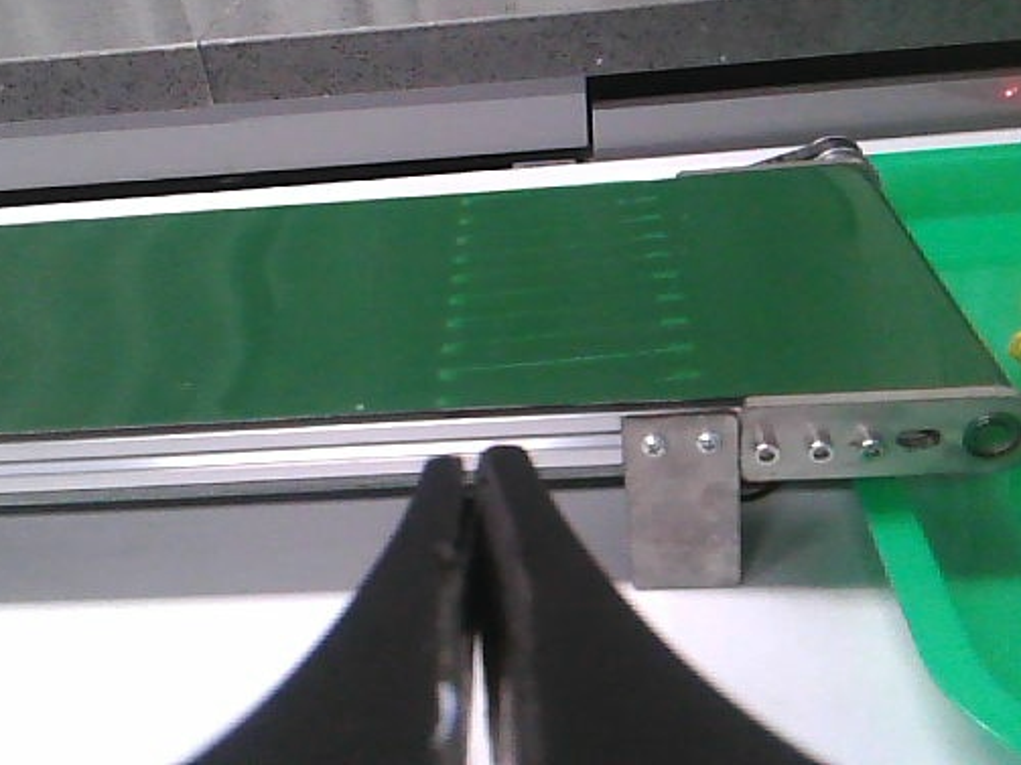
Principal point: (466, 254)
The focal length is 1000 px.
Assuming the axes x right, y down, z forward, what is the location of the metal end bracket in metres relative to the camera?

(0.066, 0.072, 0.302)

